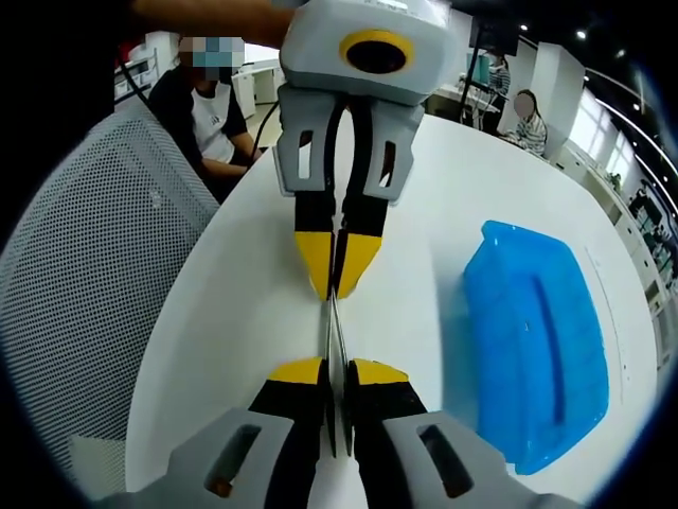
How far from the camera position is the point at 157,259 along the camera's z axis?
0.159 meters

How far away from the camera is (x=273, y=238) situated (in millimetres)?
185

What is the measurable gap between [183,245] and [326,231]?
0.166 meters

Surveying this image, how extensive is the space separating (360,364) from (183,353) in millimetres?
120

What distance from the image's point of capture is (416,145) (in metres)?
0.334

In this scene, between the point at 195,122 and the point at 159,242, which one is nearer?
the point at 159,242

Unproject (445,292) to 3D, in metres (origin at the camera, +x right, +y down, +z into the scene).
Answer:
(0.082, 0.025, 0.161)

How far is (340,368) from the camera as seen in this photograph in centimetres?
12.4

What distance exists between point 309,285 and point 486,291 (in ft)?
0.413

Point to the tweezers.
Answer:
[331,318]

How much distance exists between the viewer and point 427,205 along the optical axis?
227 millimetres

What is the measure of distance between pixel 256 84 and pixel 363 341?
410.6 centimetres

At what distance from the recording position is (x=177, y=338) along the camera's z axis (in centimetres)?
12.2

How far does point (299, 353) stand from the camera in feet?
0.419

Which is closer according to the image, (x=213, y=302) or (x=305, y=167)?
(x=305, y=167)

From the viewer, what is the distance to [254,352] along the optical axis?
0.126 metres

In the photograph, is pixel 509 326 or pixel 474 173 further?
pixel 474 173

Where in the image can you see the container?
[539,340]

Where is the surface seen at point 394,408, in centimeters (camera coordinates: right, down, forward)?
(1.8, 5.1, 6.3)
